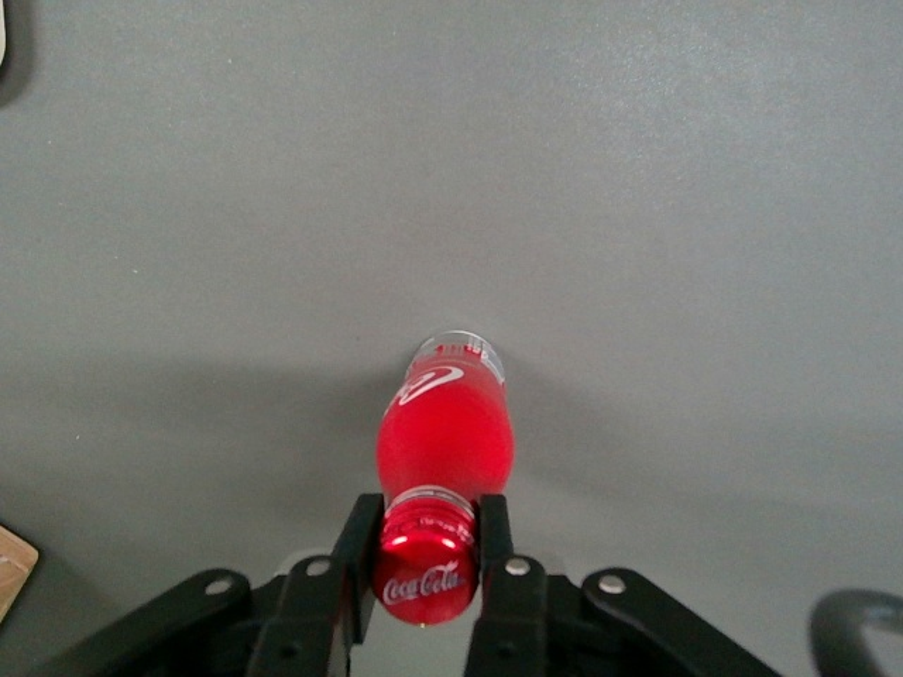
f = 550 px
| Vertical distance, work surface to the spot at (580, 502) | 0.0 centimetres. |
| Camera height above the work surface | 29.9 centimetres. |
